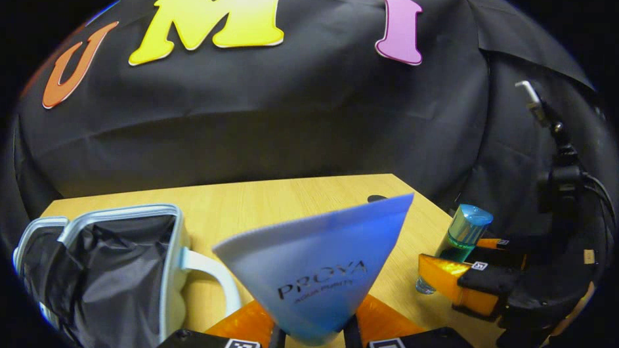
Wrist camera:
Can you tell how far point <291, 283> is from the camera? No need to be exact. 59 mm
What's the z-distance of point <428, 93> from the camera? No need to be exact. 464 mm
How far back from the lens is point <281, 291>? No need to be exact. 59 mm
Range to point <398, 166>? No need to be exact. 558 mm
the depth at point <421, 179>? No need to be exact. 591 mm
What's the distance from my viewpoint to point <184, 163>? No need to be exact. 400 mm
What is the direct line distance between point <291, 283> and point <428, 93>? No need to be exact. 600 mm
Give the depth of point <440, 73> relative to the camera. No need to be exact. 444 mm
